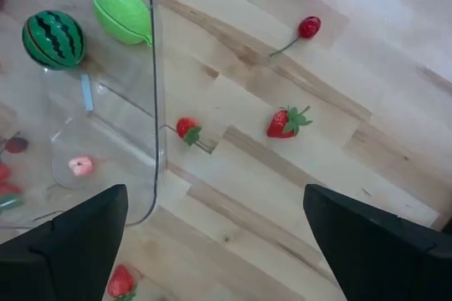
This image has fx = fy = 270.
1. Would a sideways shift to the camera's left take the gripper away from or toward the strawberry at (289, 119)?
away from
2. If the picture were mirrored vertically, on which side of the red fruit at (120, 288) would the stem at (296, 38) show up, left or right?
right
3. If this photo were rotated 180 degrees, which would then sit nearer the top edge, the red fruit at (120, 288) or the strawberry at (289, 119)?
the red fruit
4. Which way, right or left, should the ribbed bright green fruit at (53, 36) be pushed, as seen from the camera, to bring it to the middle of the picture?
right
5. After rotating the image a quarter turn to the right, would the red fruit at (120, 288) sit above or below the strawberry at (289, 119)?
above
6. Would nudging the stem at (296, 38) rightward in the camera's view give it more room from the ribbed bright green fruit at (53, 36)?
yes
